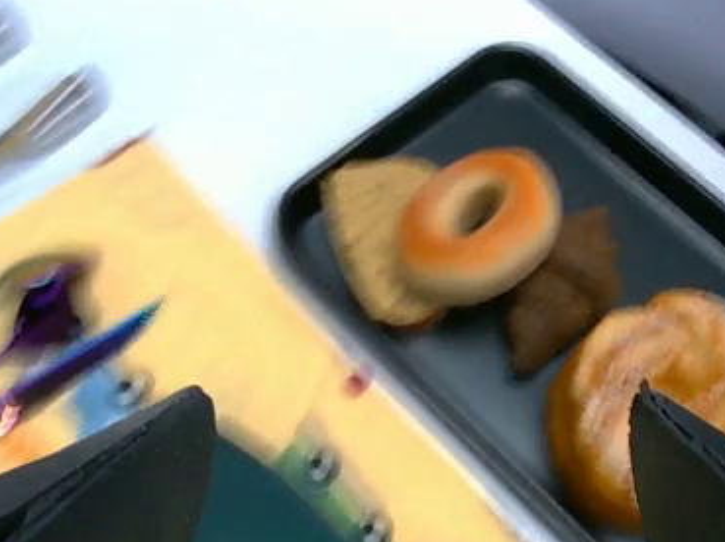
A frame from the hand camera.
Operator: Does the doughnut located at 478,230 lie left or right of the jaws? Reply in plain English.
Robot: I'm going with right.
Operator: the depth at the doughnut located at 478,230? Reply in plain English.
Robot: The doughnut located at 478,230 sits about 42.7 cm away.
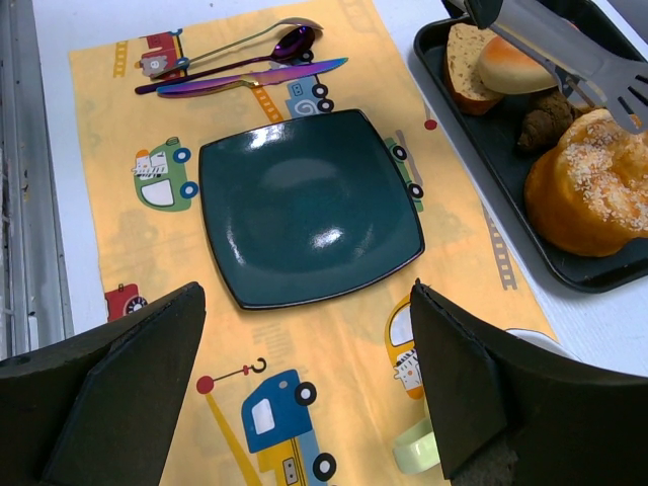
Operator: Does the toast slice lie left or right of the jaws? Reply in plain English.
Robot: I'm going with right.
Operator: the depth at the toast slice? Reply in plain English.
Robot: The toast slice sits about 41.2 cm away.
